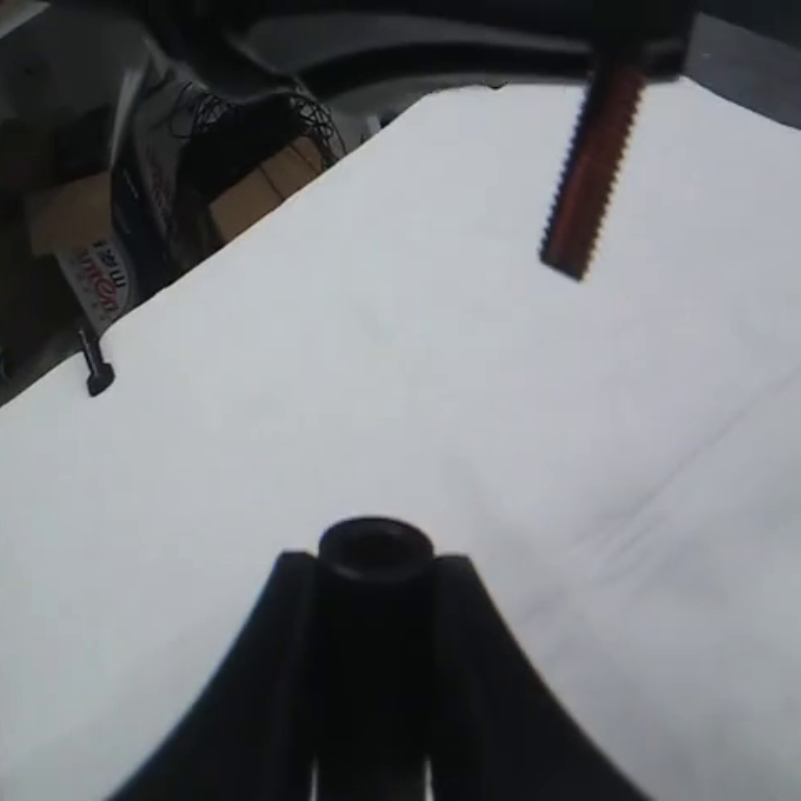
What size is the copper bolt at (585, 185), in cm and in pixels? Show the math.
Physical size ≈ 2.8 cm
Opposite edges: (560, 271), (624, 59)
Apparent size = sqrt((624 - 560)^2 + (271 - 59)^2) = 221 px
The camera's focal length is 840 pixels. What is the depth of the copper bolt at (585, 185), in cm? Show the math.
Distance from the camera = focal length * physical size / apparent size = 840 * 2.8 / 221 = 10.6 cm
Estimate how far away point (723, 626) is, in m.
0.301
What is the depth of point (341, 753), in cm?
10.4
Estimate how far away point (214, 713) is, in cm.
8.6
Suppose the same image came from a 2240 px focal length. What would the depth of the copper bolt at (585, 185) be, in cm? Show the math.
Distance from the camera = focal length * physical size / apparent size = 2240 * 2.8 / 221 = 28.4 cm
